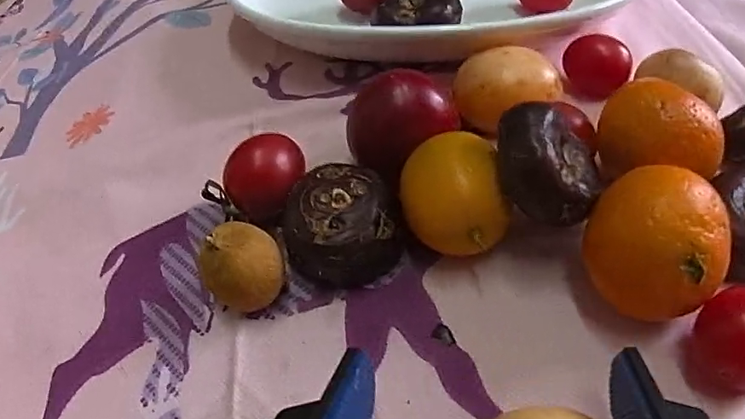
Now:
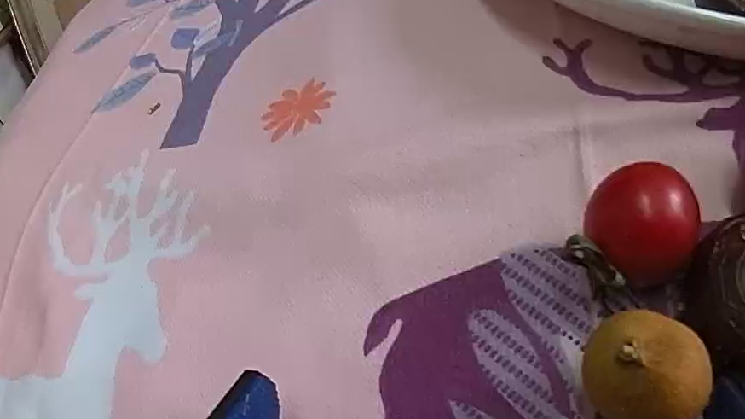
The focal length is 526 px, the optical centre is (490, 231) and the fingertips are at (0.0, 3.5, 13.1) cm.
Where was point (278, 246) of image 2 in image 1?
[62, 216]
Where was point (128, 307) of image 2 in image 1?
out of view
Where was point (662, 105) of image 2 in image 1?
[317, 100]
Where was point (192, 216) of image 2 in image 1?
[14, 203]
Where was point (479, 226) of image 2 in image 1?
[180, 192]
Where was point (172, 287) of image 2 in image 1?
out of view
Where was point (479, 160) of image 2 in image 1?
[190, 150]
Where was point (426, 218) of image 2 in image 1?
[150, 190]
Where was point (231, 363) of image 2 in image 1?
[25, 294]
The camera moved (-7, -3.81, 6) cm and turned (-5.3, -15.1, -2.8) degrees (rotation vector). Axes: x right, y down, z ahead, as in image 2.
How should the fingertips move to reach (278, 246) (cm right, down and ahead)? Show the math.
Same point in image 1: (62, 216)
Lens distortion: too large to triangulate
Depth by eye ≈ 16.0 cm
Right of the camera ≈ -6.8 cm
Down from the camera ≈ 0.5 cm
From the fingertips = (right, down, depth) − fingertips = (-6.8, 0.5, 16.0) − (0.0, 3.5, 13.1) = (-6.8, -3.0, 2.9) cm
Between the fingers? no
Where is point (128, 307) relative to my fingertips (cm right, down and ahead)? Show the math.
Same point in image 1: out of view, so can't triangulate
Depth by eye ≈ 15.4 cm
Right of the camera ≈ -12.9 cm
Down from the camera ≈ 2.7 cm
From the fingertips = (right, down, depth) − fingertips = (-12.9, 2.7, 15.4) − (0.0, 3.5, 13.1) = (-12.9, -0.8, 2.3) cm
Between the fingers? no
